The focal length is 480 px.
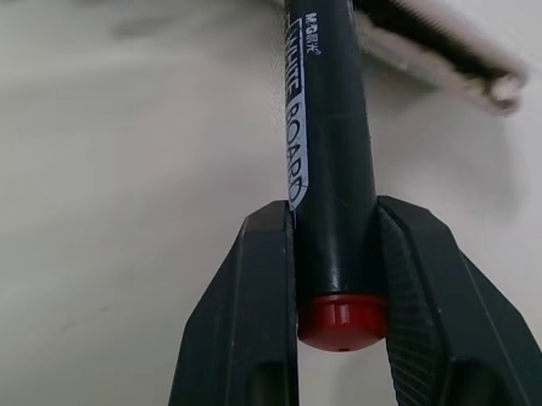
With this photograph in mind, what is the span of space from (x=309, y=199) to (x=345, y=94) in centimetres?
2.7

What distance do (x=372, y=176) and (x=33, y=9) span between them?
180 mm

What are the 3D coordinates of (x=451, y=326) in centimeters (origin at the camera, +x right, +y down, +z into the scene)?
(2.3, 1.6, 6.1)

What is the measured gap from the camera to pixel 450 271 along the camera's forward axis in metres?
0.068

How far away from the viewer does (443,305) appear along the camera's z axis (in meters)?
0.063

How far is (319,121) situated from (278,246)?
0.035 m

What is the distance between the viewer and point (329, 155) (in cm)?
9.4

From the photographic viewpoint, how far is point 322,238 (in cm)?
8.5

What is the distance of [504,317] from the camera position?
0.063 metres

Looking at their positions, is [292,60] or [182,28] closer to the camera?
[292,60]

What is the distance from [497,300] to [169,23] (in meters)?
0.194

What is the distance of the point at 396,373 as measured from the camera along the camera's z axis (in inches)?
3.02

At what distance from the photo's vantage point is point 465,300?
2.51 inches

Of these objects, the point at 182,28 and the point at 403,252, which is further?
the point at 182,28

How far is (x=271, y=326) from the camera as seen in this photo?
2.44 inches

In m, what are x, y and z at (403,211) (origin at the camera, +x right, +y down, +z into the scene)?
(0.024, 0.002, 0.085)

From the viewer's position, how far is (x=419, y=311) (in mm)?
65

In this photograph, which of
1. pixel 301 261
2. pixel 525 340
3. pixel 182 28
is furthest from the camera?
pixel 182 28

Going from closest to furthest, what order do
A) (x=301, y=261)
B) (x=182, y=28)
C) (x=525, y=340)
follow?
(x=525, y=340) → (x=301, y=261) → (x=182, y=28)

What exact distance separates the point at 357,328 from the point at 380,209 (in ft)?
0.079

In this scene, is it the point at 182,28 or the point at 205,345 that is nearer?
the point at 205,345

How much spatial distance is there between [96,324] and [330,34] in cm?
9.3

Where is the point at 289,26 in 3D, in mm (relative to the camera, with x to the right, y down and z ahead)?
(5, -44, 119)
